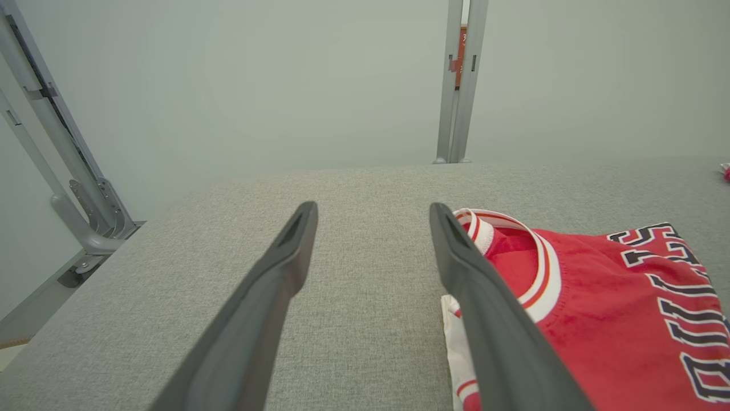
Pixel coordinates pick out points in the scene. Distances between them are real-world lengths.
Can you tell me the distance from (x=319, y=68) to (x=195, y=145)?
401mm

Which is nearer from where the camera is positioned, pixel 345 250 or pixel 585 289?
pixel 585 289

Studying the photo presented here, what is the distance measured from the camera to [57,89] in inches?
26.23

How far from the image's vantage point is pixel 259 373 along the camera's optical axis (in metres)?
0.06

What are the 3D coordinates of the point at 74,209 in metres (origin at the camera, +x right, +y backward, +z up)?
(-0.783, -0.712, -0.041)

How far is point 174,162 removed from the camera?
0.78 meters

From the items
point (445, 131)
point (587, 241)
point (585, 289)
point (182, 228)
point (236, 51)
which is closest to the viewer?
point (585, 289)

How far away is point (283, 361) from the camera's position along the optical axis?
0.20m

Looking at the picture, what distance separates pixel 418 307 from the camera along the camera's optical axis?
0.23 m

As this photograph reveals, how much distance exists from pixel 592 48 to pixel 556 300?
70.8 centimetres

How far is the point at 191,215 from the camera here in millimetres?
373

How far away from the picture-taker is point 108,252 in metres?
0.75

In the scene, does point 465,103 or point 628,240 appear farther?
point 465,103

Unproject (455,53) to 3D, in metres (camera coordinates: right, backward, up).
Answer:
(0.208, -0.639, 0.325)

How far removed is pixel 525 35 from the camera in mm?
607

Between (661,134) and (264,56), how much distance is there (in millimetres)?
1046

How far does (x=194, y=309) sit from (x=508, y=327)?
263 millimetres

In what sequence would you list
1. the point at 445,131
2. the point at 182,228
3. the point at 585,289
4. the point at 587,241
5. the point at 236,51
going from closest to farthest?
the point at 585,289, the point at 587,241, the point at 182,228, the point at 236,51, the point at 445,131

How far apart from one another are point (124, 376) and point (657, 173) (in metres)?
0.67

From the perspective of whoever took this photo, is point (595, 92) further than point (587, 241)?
Yes

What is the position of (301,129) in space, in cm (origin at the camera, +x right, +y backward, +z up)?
(-16.9, -73.0, 17.1)

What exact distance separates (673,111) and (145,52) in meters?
1.32

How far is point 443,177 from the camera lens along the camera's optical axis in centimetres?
41.2
